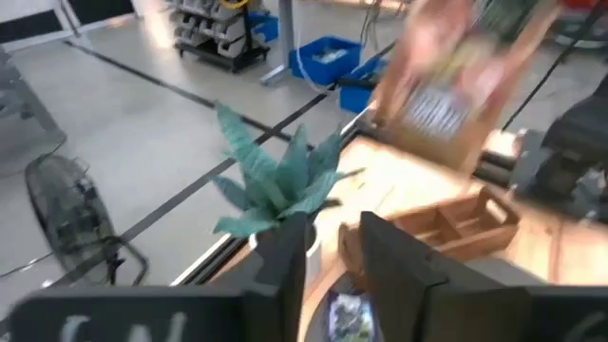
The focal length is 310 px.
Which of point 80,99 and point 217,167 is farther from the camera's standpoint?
point 80,99

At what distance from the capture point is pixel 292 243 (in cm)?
7.9

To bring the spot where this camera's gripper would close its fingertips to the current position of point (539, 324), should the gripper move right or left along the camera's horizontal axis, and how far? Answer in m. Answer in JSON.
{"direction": "right", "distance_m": 0.017}

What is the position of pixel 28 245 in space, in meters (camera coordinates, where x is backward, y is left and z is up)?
(-1.490, 1.364, -0.352)

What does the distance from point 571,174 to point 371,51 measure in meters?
2.721

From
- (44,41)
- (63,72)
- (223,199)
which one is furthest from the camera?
(44,41)

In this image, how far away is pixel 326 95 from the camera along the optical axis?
2.524m

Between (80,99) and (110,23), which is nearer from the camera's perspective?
(80,99)

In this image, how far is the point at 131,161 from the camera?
6.403 ft

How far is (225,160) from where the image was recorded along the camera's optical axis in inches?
75.98

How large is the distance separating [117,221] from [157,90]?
58.69 inches

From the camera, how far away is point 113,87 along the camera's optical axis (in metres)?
2.733

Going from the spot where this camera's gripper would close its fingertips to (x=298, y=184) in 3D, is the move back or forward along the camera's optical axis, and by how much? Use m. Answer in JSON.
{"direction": "forward", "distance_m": 0.241}

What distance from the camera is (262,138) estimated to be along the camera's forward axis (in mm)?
2105

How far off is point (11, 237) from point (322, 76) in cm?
221.1

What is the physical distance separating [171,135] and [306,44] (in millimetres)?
1598

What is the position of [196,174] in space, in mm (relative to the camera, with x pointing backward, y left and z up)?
(-1837, 660, -3)

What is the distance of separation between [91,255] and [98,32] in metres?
3.928

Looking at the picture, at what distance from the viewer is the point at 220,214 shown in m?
1.595

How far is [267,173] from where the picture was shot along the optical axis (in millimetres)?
357

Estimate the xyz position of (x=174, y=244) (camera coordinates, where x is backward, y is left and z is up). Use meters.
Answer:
(-1.463, 0.632, -0.339)

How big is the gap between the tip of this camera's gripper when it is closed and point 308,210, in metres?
0.189

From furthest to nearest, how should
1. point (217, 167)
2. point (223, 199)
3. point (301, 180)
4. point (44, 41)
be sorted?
point (44, 41) > point (217, 167) > point (223, 199) > point (301, 180)

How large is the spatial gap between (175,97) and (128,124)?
0.463 m

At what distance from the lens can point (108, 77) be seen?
9.531ft

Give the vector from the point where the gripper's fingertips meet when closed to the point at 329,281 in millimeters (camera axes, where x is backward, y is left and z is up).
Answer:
(-319, -21, -131)

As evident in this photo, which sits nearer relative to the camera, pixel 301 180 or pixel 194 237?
pixel 301 180
